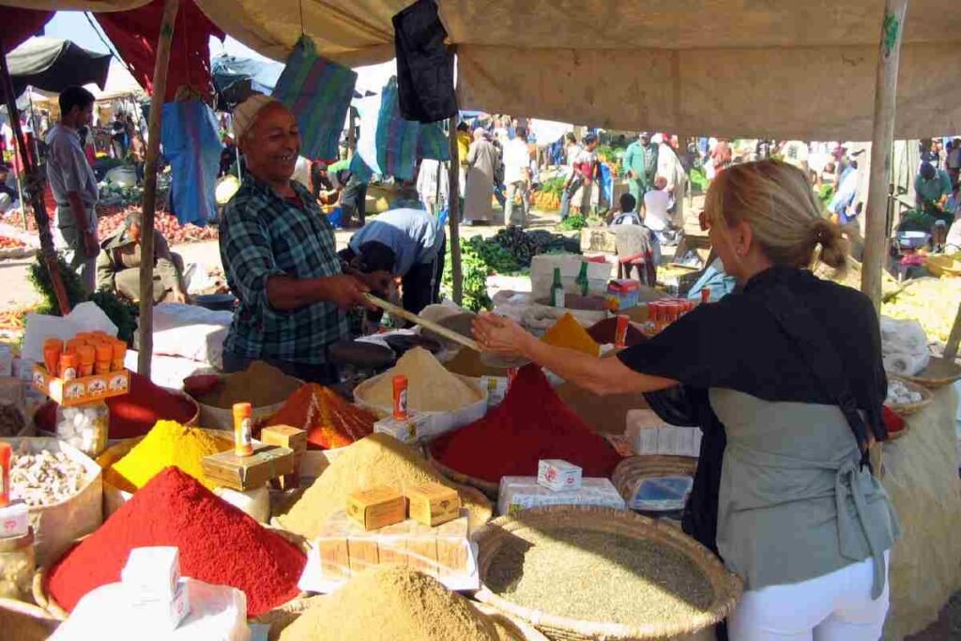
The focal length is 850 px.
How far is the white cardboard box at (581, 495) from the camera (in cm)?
152.5
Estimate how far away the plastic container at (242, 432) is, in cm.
146.6
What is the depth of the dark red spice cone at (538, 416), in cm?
174.9
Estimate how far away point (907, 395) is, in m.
2.561
